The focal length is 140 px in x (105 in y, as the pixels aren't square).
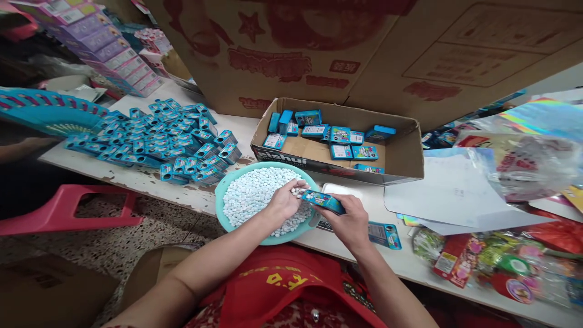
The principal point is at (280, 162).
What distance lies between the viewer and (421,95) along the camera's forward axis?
0.438m

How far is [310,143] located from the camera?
0.636 meters

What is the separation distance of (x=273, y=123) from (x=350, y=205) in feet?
1.481

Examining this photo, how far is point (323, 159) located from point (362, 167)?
15.3 cm

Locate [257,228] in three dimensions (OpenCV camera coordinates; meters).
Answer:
(-0.044, 0.167, 0.275)

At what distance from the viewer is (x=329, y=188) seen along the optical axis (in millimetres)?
525

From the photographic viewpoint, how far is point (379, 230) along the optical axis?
42.9 cm

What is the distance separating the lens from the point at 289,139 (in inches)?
24.75

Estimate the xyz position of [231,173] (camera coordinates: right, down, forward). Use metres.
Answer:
(-0.158, 0.046, 0.461)

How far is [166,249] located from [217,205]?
3.341 feet

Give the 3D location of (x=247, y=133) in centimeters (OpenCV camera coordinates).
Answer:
(-15.7, -18.6, 69.1)

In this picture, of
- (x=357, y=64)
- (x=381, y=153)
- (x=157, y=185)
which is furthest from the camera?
(x=381, y=153)

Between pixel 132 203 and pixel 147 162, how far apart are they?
2.770 feet

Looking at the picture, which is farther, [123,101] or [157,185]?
[123,101]

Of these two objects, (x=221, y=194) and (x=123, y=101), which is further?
(x=123, y=101)

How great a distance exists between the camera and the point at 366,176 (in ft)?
1.772

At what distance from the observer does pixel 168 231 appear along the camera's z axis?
41.72 inches

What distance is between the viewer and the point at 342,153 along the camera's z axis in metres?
0.581

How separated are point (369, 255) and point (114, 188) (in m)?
1.688

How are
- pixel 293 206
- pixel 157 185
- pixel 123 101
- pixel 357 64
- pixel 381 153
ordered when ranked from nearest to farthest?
pixel 293 206 < pixel 357 64 < pixel 157 185 < pixel 381 153 < pixel 123 101

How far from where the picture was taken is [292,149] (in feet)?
2.010

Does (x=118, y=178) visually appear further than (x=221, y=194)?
Yes

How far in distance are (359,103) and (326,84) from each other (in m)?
0.155
